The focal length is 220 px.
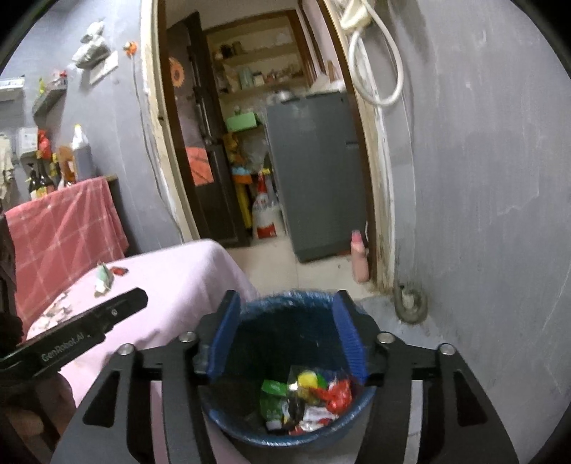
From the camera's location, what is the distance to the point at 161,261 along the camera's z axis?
0.38m

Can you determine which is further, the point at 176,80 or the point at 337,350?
the point at 176,80

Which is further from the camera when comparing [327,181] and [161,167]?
[327,181]

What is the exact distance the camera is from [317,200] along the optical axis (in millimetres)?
1048

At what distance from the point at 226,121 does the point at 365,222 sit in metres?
1.30

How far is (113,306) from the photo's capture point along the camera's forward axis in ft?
0.38

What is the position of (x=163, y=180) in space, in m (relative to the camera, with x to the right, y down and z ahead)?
(-0.413, -0.196, 0.660)

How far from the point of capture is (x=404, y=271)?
76.7cm

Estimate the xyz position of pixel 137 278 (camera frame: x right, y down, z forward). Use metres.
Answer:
(-0.261, 0.073, 0.328)

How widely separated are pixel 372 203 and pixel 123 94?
3.363ft

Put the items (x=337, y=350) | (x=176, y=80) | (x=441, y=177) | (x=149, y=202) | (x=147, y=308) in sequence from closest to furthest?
(x=147, y=308) → (x=337, y=350) → (x=441, y=177) → (x=149, y=202) → (x=176, y=80)

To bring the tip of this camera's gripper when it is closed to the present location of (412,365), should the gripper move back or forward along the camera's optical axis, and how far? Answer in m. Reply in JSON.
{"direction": "back", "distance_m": 0.071}

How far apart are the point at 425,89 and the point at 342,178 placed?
635 millimetres

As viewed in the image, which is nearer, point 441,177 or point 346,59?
point 441,177

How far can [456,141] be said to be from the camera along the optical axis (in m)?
0.36

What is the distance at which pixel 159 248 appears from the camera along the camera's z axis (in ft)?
2.44

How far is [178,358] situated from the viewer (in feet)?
0.20

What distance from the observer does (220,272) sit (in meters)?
0.37

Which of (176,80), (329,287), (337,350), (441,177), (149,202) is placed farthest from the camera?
(176,80)

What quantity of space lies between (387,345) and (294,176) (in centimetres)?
99.1

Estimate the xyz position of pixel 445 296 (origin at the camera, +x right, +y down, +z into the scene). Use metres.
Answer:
(0.506, 0.182, 0.528)

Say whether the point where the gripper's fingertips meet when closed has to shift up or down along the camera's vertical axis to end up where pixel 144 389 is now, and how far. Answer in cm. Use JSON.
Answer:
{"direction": "down", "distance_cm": 2.1}

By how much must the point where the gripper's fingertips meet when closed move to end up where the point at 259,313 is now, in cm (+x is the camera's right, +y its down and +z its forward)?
(-4.3, 9.8, 24.4)

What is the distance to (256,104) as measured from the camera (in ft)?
5.34

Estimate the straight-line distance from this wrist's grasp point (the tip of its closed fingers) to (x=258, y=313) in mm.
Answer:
266

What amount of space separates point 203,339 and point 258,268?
1.21 meters

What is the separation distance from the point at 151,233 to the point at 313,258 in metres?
0.83
